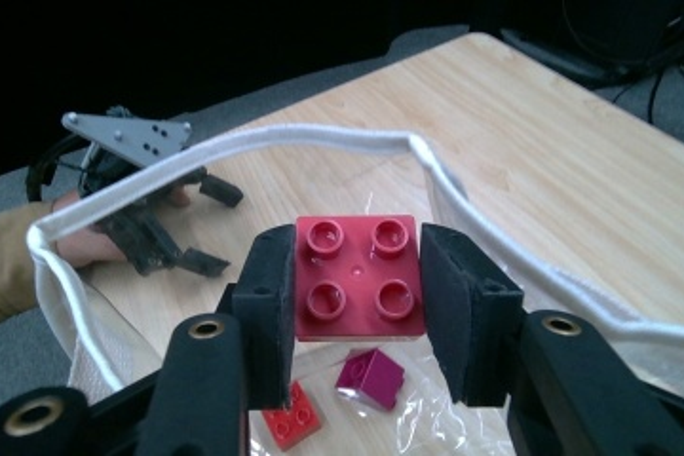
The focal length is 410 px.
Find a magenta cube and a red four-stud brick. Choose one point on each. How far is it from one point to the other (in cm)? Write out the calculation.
Magenta cube: at (375, 379), depth: about 27.6 cm
Red four-stud brick: at (360, 278), depth: about 10.8 cm
Difference across the image: about 9.2 cm
Depth difference = 27.6 - 10.8 = 16.8 cm
Straight-line distance = sqrt(difference across the image^2 + depth difference^2) = sqrt(9.2^2 + 16.8^2) = 19.2 cm
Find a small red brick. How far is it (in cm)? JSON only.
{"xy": [297, 418], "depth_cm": 27.1}
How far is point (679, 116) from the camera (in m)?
1.29
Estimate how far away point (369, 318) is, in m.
0.10
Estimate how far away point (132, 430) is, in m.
0.06
